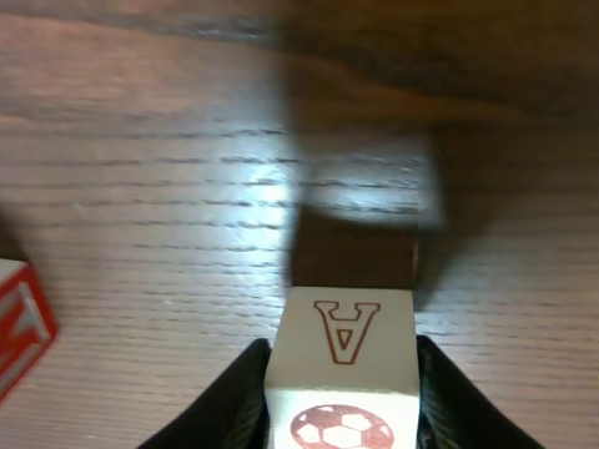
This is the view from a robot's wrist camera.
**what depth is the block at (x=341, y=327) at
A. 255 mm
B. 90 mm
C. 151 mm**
B

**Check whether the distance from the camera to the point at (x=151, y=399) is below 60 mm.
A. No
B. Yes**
A

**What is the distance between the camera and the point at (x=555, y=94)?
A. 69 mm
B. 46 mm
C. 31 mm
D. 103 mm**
A

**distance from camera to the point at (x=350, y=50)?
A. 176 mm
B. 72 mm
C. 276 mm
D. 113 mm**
B

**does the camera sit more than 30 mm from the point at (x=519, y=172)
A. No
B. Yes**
B

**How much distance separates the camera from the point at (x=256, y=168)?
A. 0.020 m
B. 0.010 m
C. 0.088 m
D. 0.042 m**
C

